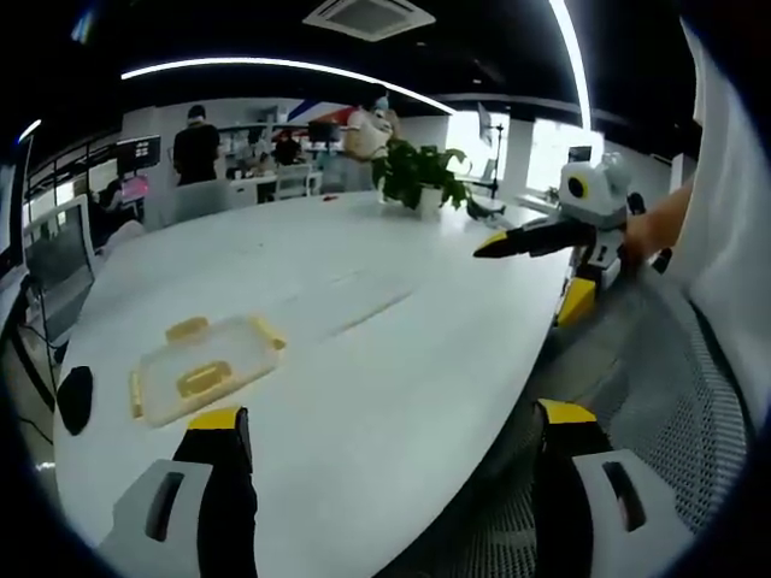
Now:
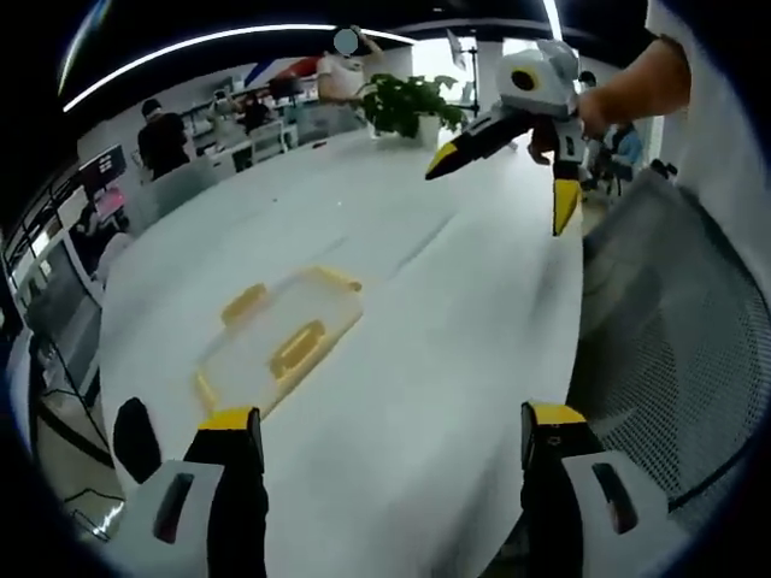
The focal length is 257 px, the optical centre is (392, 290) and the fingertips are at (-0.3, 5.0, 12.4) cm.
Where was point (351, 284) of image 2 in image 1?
[274, 341]
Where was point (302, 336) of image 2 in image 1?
[208, 371]
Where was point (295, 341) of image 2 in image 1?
[201, 373]
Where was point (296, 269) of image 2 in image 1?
[241, 313]
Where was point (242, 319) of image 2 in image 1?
[180, 342]
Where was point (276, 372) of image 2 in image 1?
[182, 392]
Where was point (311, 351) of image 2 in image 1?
[215, 385]
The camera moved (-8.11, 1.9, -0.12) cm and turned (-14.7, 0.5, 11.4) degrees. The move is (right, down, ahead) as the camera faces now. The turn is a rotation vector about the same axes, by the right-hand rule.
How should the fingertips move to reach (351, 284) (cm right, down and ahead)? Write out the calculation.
Same point in image 1: (274, 341)
Lens distortion: too large to triangulate
Depth ≈ 26.4 cm
Right of the camera = (x - centre x) × depth / focal length = (351 - 392) × 26.4 / 257 = -4.2 cm
Down from the camera = (y - centre y) × depth / focal length = (284 - 290) × 26.4 / 257 = -0.6 cm
Offset = (right, down, depth) - fingertips = (-4.2, -0.6, 26.4) - (-0.3, 5.0, 12.4) = (-3.9, -5.6, 14.0) cm
Between the fingers? no
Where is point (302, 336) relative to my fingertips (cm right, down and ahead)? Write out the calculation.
Same point in image 1: (208, 371)
Lens distortion: too large to triangulate
Depth ≈ 19.2 cm
Right of the camera ≈ -7.0 cm
Down from the camera ≈ 3.6 cm
Offset = (right, down, depth) - fingertips = (-7.0, 3.6, 19.2) - (-0.3, 5.0, 12.4) = (-6.7, -1.4, 6.8) cm
Between the fingers? no
